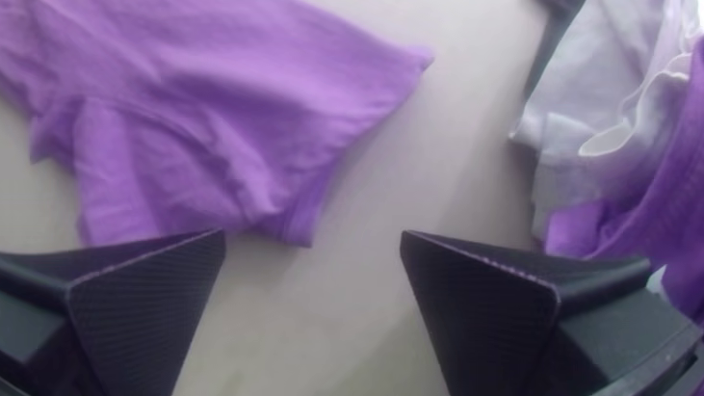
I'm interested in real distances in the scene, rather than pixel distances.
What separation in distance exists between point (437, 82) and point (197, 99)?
0.456ft

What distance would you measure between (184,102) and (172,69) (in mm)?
20

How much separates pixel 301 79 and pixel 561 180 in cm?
15.0

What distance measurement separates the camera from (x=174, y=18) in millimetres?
153

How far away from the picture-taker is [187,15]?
0.504ft

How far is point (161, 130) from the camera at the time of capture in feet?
0.516

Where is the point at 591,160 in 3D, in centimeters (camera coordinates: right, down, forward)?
(11.4, -1.3, 12.6)

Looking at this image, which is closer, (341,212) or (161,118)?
(161,118)

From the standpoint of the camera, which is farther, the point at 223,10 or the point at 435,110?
the point at 435,110

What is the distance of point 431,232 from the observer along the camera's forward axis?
20.0 cm

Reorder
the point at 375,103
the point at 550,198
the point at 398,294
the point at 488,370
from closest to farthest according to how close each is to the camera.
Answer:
1. the point at 488,370
2. the point at 375,103
3. the point at 550,198
4. the point at 398,294

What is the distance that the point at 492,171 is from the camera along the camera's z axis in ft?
0.637

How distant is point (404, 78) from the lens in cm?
14.7

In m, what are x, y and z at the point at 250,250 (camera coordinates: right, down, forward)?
(-0.064, 0.034, 0.204)

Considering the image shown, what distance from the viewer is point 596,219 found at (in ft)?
0.378

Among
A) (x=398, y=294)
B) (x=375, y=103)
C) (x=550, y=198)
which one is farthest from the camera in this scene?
(x=398, y=294)

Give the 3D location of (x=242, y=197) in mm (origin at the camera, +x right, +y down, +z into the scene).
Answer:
(-52, 0, 153)

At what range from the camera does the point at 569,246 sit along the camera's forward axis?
0.116m

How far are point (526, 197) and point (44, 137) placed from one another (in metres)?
0.352

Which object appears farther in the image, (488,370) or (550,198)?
(550,198)

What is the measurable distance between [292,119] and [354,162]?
0.194 ft

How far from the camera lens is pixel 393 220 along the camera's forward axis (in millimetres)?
199

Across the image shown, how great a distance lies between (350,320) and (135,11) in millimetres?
247
